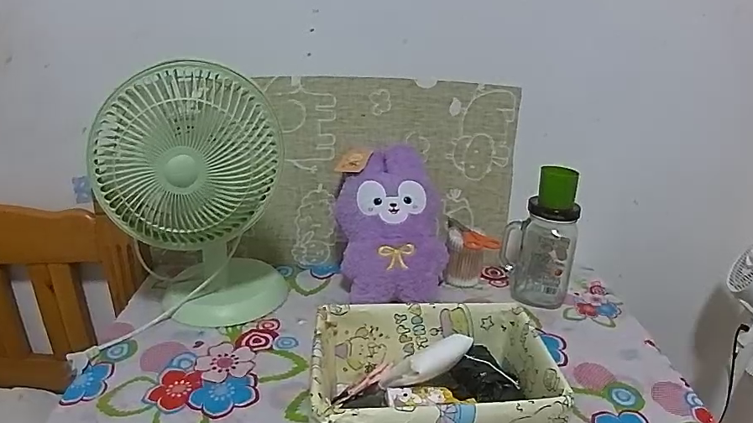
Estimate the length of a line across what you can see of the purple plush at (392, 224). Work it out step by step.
Physical span ≈ 14.4 cm
Opposite edges: (337, 231), (443, 219)
Span in the image = sqrt((443 - 337)^2 + (231 - 219)^2) = 107 px
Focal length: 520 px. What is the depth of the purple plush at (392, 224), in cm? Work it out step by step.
Depth = focal length * physical span / span in the image = 520 * 14.4 / 107 = 70.0 cm
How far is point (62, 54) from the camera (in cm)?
62.0
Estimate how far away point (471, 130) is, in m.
0.722
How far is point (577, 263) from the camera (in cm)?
82.2
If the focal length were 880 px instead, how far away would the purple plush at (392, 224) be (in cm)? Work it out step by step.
Depth = focal length * physical span / span in the image = 880 * 14.4 / 107 = 118.4 cm
